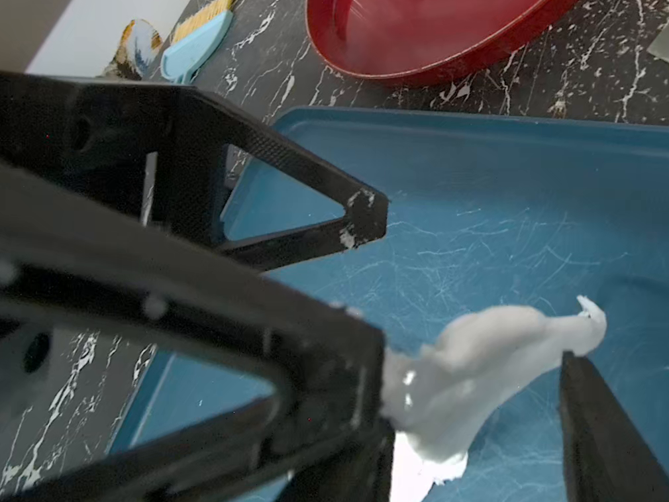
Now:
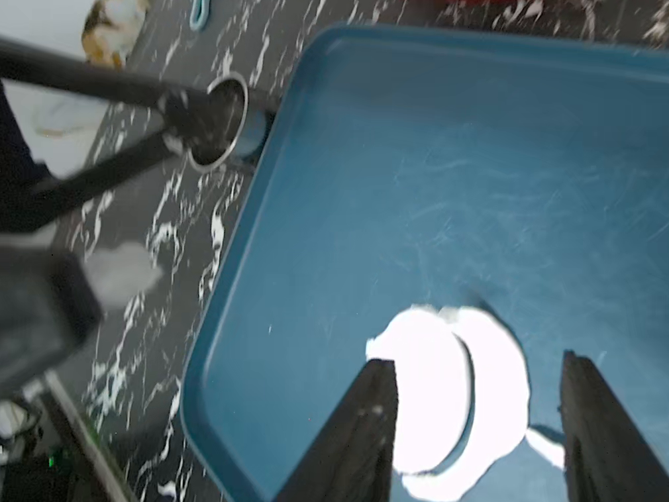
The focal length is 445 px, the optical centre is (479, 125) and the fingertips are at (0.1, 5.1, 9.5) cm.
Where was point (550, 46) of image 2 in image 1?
[473, 120]
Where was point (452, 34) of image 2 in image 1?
[394, 113]
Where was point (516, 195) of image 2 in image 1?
[438, 249]
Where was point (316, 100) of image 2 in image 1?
[273, 173]
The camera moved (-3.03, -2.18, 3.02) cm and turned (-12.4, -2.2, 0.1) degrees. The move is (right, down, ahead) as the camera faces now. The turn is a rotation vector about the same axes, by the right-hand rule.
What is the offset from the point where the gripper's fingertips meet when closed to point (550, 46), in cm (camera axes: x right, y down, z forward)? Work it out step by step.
Match in image 1: (473, 120)
Lens distortion: small
Without the rotation = (473, 120) rotated by (12.4, 2.2, -0.1) degrees = (490, 22)
Parallax in x = 490 − 550 = -60 px
Pixels from centre = 490 − 479 = 11 px
Depth = (focal length × move right − pixels from centre × move ahead) / parallax = (445 × (-3.03) − 11 × 3.02) / (-60) = (-1348.35 − 33.22) / (-60) = -1381.57 / (-60) = 23.0 cm
Right of the camera ≈ 3.7 cm
Down from the camera ≈ -3.8 cm
Offset = (right, down, depth) − fingertips = (3.7, -3.8, 23.0) − (0.1, 5.1, 9.5) = (3.6, -8.9, 13.5) cm
Between the fingers? no
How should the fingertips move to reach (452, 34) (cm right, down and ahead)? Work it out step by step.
Match in image 1: (394, 113)
Lens distortion: small
Without the rotation = (394, 113) rotated by (12.4, 2.2, -0.1) degrees = (409, 15)
Parallax in x = 409 − 452 = -43 px
Pixels from centre = 409 − 479 = -70 px
Depth = (focal length × move right − pixels from centre × move ahead) / parallax = (445 × (-3.03) − (-70) × 3.02) / (-43) = (-1348.35 − (-211.4)) / (-43) = -1136.95 / (-43) = 26.4 cm
Right of the camera ≈ -1.6 cm
Down from the camera ≈ -5.0 cm
Offset = (right, down, depth) − fingertips = (-1.6, -5.0, 26.4) − (0.1, 5.1, 9.5) = (-1.7, -10.1, 16.9) cm
Between the fingers? no
